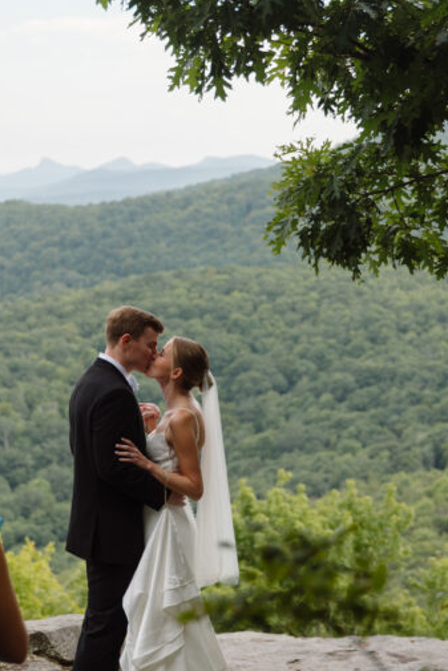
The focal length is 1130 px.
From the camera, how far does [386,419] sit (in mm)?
55659

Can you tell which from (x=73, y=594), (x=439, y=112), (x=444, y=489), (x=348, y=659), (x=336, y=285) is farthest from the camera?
(x=336, y=285)

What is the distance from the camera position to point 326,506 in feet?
83.2

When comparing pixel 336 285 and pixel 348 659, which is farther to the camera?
pixel 336 285

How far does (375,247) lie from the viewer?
21.0 feet

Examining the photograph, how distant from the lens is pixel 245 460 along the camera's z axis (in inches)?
2024

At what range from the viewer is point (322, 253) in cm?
630

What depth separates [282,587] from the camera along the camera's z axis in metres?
2.04

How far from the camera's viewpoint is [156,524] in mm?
5878

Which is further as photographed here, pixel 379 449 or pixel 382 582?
pixel 379 449

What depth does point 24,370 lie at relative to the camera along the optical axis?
203 ft

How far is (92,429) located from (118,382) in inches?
11.0

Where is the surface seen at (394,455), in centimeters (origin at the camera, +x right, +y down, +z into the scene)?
(761, 535, 5202)

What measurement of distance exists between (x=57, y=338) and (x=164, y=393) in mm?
59898

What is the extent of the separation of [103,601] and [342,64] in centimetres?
295

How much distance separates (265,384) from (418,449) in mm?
10903

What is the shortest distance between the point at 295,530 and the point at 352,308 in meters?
64.2

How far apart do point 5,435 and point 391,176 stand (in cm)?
4910

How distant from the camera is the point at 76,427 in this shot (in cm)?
573

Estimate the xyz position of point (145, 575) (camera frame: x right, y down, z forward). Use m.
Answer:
(-0.40, 1.22, 5.83)

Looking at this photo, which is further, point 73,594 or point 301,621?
point 73,594

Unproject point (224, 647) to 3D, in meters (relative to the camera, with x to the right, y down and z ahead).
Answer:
(-0.01, 2.60, 9.63)

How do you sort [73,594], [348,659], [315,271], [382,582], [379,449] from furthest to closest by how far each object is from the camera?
[379,449]
[73,594]
[348,659]
[315,271]
[382,582]
